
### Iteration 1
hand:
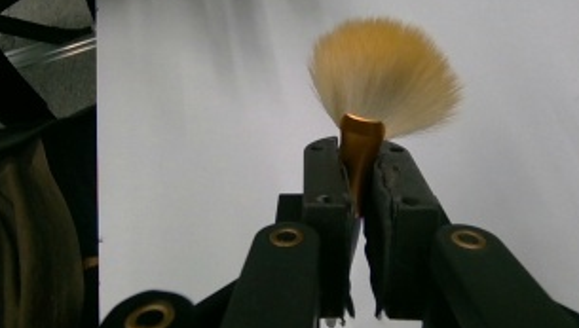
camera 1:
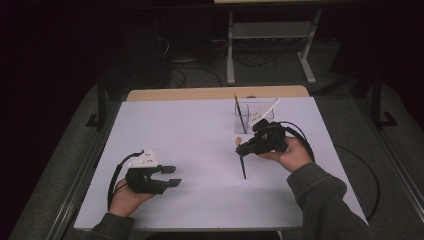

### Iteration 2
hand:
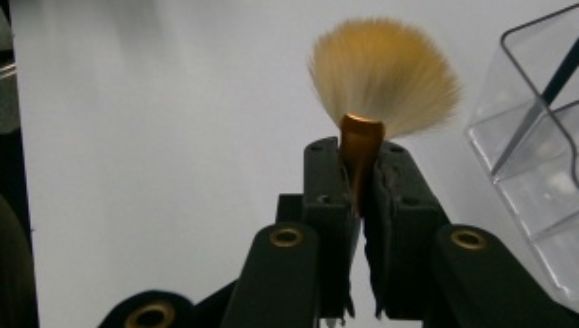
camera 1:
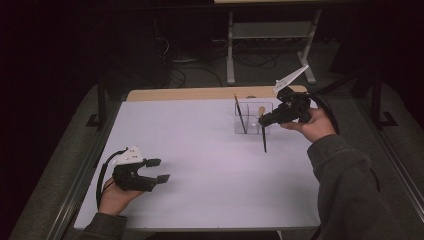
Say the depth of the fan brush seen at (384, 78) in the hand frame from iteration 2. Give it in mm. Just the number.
91
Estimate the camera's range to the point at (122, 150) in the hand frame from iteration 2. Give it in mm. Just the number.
329
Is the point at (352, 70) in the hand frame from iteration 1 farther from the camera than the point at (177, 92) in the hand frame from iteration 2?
No.
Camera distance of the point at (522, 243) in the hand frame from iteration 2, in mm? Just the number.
244
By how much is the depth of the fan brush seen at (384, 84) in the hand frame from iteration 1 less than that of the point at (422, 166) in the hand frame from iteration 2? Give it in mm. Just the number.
183
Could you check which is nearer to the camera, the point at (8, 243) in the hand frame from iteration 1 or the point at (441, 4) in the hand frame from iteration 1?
point at (441, 4) in the hand frame from iteration 1
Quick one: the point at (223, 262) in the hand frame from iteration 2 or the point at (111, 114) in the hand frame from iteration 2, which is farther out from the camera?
point at (111, 114) in the hand frame from iteration 2
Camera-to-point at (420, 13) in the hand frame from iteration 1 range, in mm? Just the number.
276
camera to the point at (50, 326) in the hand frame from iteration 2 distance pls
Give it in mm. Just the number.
291
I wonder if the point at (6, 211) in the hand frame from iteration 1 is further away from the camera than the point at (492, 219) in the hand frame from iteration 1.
Yes.
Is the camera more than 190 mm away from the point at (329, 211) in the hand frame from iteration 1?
No.
